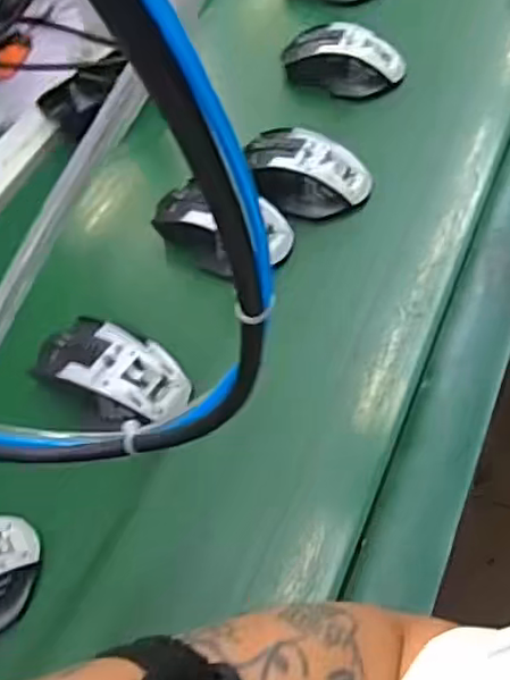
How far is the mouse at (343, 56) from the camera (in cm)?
66.1
